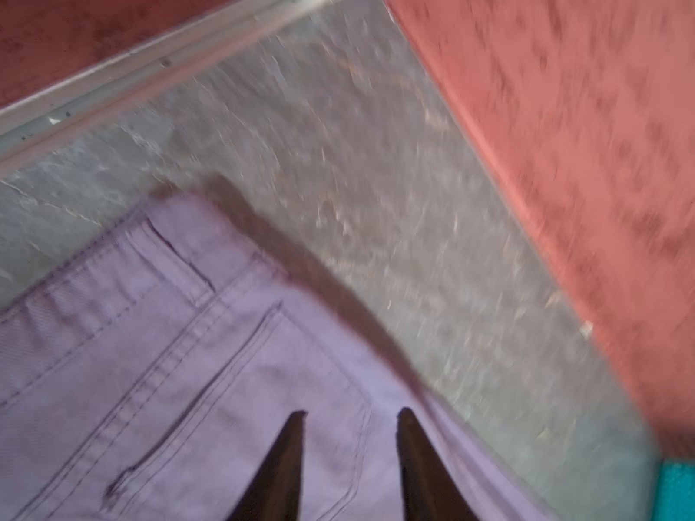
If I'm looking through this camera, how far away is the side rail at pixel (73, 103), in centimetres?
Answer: Estimated at 22.3 centimetres.
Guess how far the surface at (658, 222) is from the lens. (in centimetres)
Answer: Roughly 30.5 centimetres.
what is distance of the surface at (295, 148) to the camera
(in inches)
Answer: It's about 9.7 inches away.
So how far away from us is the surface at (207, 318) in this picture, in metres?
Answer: Estimated at 0.202 metres.
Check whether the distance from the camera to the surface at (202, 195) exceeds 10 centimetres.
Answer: yes
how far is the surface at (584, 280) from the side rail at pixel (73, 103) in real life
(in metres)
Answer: I'd say 0.587 metres.
